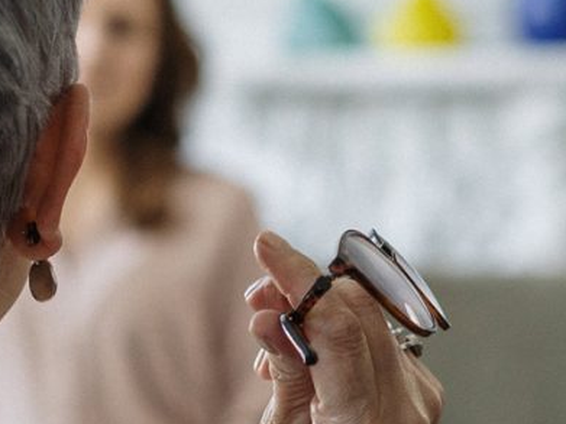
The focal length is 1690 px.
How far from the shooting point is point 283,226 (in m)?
3.40

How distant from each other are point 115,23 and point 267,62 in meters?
0.87

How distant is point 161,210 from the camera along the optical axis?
7.93 ft

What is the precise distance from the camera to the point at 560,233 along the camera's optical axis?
326 centimetres

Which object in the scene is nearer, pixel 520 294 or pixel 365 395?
pixel 365 395

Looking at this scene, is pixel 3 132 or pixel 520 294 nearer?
pixel 3 132

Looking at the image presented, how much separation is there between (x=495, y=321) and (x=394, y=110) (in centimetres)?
94

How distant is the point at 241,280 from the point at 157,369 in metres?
0.17

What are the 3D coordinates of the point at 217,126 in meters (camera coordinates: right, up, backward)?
(-0.13, 0.18, -3.48)

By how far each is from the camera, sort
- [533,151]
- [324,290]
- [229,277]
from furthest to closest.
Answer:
1. [533,151]
2. [229,277]
3. [324,290]

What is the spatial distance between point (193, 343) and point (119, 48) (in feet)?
1.46

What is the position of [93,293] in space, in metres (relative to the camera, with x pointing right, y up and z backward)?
(-0.27, -0.12, -2.42)

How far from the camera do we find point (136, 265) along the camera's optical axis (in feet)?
7.92

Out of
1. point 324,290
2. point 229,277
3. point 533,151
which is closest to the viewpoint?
point 324,290

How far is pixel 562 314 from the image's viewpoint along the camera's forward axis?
249cm

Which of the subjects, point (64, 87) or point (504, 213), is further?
point (504, 213)

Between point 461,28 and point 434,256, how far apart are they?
453 millimetres

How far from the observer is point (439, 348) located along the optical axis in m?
2.47

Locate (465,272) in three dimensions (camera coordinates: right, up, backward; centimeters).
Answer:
(28, -9, -256)

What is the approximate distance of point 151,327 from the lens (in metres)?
2.40

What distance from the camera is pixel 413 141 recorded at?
132 inches

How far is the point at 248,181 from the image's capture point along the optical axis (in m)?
3.45

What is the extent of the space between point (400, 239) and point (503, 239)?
0.20 m
